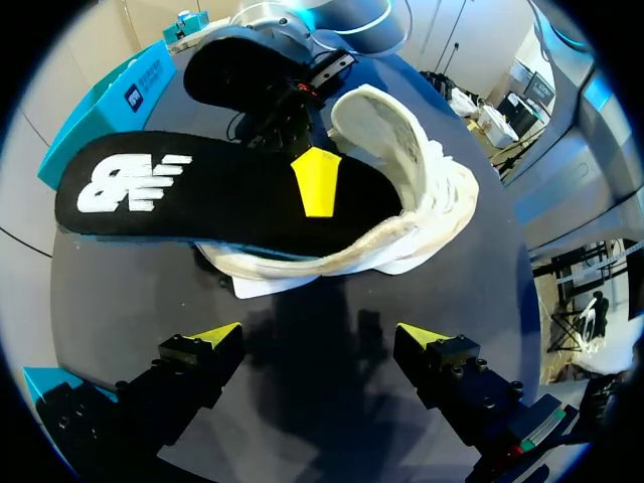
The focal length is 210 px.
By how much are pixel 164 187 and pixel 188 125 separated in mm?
314

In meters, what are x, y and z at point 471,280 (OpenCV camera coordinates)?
(0.184, 0.041, 0.209)

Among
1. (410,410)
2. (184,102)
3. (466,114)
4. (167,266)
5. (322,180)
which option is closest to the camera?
(322,180)

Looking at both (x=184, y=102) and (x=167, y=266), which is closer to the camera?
(x=167, y=266)

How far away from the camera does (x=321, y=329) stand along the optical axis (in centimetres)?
19.0

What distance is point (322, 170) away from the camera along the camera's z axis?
0.115 meters

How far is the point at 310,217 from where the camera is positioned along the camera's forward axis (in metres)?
0.116

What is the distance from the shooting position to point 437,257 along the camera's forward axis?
0.216 meters

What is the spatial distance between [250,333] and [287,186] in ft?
0.480

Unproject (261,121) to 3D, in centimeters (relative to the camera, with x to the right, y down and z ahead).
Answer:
(-4.7, -9.9, 14.3)

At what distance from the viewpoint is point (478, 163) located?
0.885 ft

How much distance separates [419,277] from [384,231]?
125 millimetres

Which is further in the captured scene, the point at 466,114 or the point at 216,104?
the point at 466,114

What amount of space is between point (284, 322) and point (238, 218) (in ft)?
0.430

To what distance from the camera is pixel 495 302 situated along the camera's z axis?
20.2 centimetres

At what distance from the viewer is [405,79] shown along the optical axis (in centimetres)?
33.5

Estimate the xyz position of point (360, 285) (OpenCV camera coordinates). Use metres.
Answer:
(0.040, 0.038, 0.204)

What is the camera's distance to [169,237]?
6.9cm

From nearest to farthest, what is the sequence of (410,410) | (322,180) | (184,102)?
(322,180), (410,410), (184,102)

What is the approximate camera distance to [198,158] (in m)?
0.078

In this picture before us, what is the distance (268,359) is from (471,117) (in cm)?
255.5

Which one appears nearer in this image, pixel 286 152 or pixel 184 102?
pixel 286 152

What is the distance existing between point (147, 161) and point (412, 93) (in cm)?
45.5
